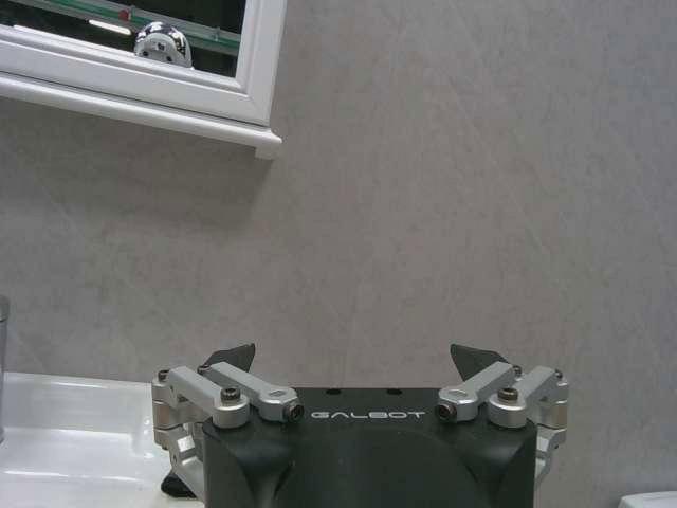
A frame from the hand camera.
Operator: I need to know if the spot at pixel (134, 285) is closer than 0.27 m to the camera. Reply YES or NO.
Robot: NO
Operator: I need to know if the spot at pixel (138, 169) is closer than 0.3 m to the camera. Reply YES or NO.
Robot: NO
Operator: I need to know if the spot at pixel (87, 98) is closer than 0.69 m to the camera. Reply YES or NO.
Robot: YES
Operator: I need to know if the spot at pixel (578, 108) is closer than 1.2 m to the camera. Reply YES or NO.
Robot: YES
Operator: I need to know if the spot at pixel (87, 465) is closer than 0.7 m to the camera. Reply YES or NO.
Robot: YES
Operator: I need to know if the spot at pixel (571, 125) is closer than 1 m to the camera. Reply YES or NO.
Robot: YES
